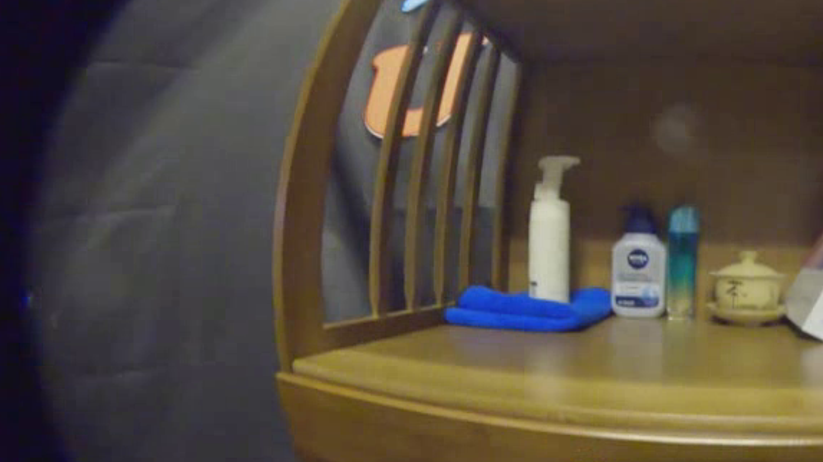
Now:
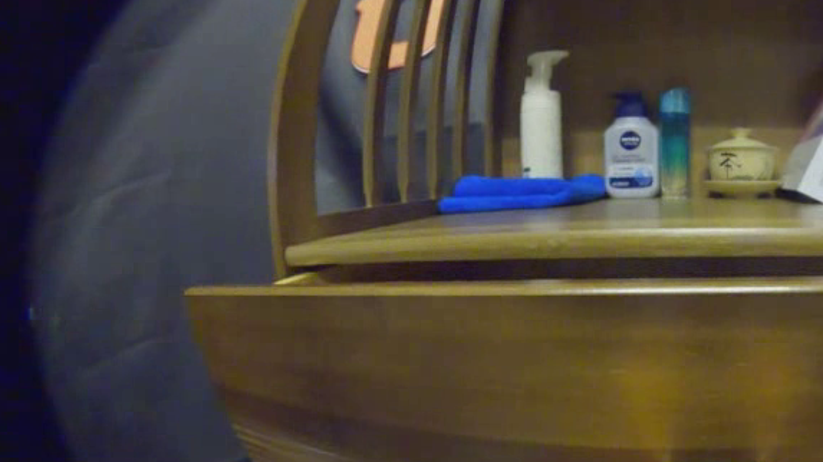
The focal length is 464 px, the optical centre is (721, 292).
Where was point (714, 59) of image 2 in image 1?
[725, 173]
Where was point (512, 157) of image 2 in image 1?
[519, 261]
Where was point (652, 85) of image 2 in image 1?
[662, 199]
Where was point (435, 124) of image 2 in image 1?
[444, 216]
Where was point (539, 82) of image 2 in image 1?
[549, 190]
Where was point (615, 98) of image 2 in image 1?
[624, 210]
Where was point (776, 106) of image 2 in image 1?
[784, 223]
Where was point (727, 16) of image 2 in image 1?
[740, 126]
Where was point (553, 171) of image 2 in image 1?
[560, 289]
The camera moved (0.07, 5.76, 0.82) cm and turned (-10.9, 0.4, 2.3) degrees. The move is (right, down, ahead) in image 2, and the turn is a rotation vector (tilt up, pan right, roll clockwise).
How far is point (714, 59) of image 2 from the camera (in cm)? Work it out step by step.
Match in image 1: (725, 173)
Lens distortion: too large to triangulate
Depth ~ 48.0 cm
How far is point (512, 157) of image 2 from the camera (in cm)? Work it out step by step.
Match in image 1: (519, 261)
Lens distortion: too large to triangulate
Depth ~ 50.8 cm
